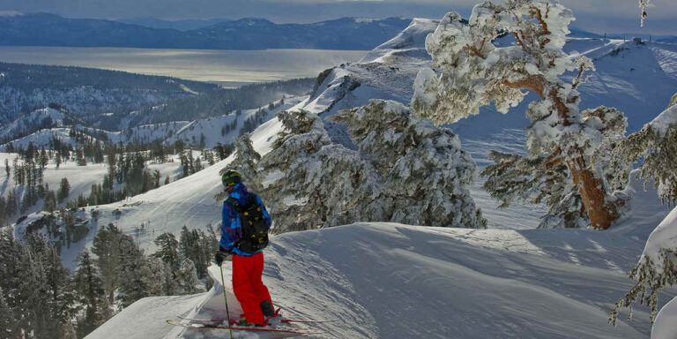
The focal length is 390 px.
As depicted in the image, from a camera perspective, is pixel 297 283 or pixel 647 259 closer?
pixel 647 259

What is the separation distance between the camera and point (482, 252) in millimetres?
7914

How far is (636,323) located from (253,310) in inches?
199

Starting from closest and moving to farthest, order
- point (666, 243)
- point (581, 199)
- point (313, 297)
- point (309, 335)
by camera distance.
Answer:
1. point (666, 243)
2. point (309, 335)
3. point (313, 297)
4. point (581, 199)

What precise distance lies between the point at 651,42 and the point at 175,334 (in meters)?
77.0

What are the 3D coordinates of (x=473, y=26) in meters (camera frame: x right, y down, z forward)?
(3.50, -3.68, 10.19)

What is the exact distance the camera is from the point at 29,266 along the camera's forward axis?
50.1m

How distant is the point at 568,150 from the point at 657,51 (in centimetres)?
6325

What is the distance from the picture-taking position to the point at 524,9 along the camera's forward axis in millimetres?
9719

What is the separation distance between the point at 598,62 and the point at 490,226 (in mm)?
45811

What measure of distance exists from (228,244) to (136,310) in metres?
3.36

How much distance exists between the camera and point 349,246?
782 centimetres

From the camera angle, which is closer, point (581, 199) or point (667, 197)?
point (667, 197)

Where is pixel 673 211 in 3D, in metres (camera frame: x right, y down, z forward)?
(2.69, 0.34, 3.16)

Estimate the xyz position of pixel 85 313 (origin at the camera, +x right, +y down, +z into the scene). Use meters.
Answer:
(-33.85, 19.32, 52.84)

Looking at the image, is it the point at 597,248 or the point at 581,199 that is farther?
the point at 581,199

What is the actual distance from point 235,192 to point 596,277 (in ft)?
20.4

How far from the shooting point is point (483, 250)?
8.02 m

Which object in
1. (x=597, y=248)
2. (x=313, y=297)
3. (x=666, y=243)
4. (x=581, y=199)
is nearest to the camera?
(x=666, y=243)

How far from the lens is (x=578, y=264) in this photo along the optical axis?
7.43m

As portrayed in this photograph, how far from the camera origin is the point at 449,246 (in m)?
8.19

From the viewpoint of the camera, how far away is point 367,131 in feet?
51.1

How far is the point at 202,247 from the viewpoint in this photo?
58.7m
